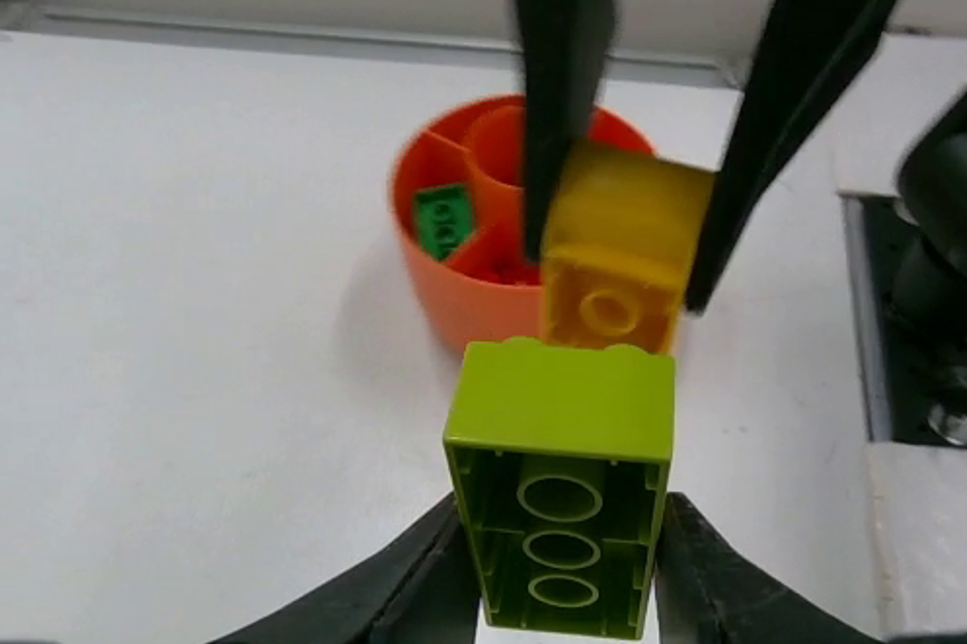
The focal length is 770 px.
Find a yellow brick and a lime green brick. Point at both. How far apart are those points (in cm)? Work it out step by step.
Yellow brick: at (630, 209), depth ~ 15.5 cm
Lime green brick: at (560, 434), depth ~ 10.3 cm
Difference in the image plane ~ 4.7 cm
Depth difference = 15.5 - 10.3 = 5.2 cm
Straight-line distance = sqrt(difference in the image plane**2 + depth difference**2) = sqrt(4.7**2 + 5.2**2) = 7.0 cm
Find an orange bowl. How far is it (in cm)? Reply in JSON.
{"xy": [478, 295], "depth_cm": 38.2}
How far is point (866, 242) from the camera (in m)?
0.519
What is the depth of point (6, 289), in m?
0.482
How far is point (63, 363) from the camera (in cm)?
45.5
